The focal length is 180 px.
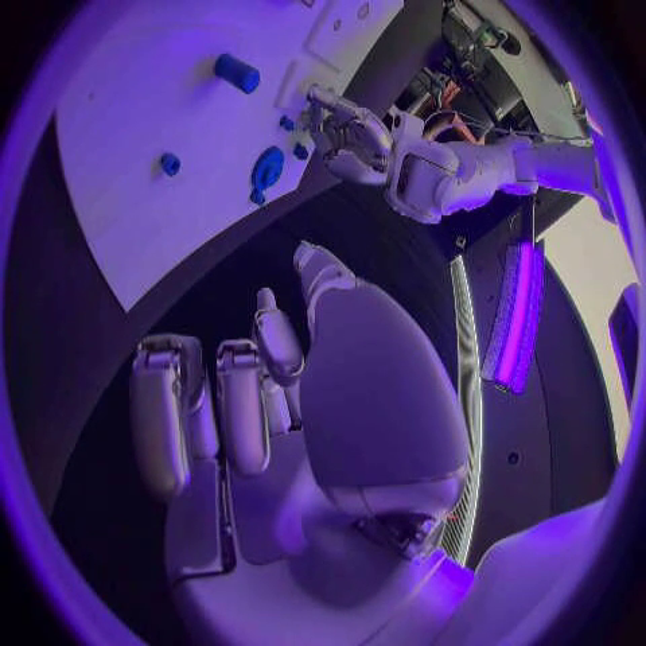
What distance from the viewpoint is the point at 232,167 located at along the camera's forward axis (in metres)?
0.18

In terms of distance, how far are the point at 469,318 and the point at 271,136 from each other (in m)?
2.08

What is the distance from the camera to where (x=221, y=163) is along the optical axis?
159 mm

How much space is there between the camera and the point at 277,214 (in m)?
0.43

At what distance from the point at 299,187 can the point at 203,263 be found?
283 millimetres

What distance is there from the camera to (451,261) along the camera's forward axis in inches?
83.49

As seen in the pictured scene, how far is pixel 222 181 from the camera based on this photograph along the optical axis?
0.594 feet

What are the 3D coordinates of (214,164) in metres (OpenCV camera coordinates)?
(-0.113, -0.139, 0.151)

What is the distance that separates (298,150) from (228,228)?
166 mm

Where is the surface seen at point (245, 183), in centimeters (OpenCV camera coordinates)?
(-10.6, -16.5, 22.5)

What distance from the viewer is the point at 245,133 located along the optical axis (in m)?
0.15

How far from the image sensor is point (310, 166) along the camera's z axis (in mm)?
372

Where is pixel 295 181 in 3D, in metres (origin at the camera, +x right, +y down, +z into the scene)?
(-0.050, -0.259, 0.363)

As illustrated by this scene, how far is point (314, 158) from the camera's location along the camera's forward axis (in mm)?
357

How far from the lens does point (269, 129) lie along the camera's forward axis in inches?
7.13

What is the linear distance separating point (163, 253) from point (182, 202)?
0.06 meters

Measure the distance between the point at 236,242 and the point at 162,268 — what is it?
7.35 inches

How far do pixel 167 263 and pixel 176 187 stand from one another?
0.09m
